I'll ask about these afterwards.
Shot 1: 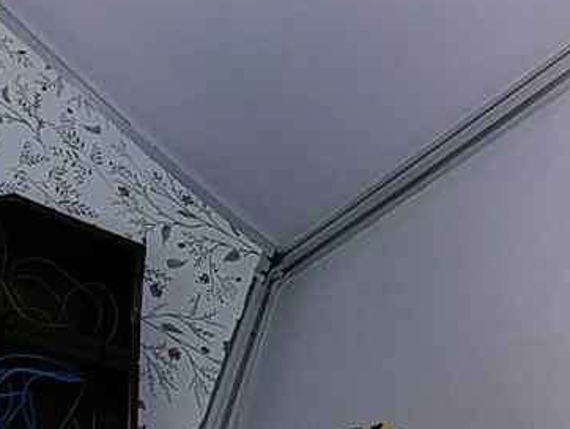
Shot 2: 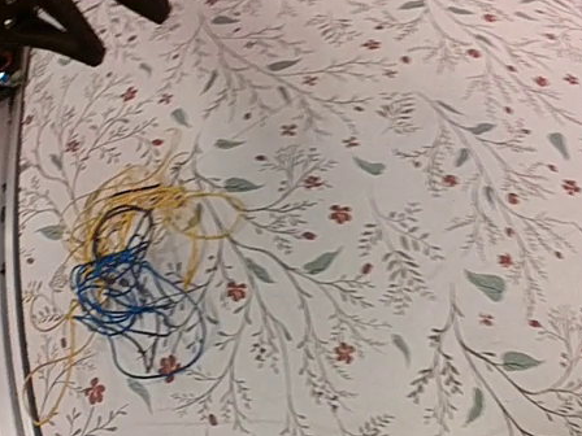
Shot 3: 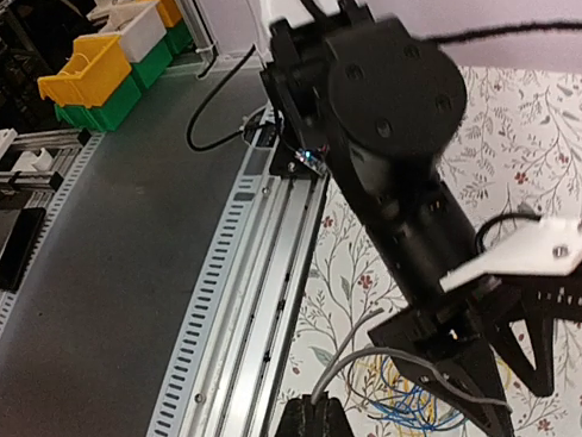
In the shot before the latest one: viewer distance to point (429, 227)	32.0 centimeters.
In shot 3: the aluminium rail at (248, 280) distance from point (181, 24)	60.7 centimeters.
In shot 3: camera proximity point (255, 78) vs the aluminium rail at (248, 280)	The aluminium rail at (248, 280).
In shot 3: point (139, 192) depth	60.8 centimeters.
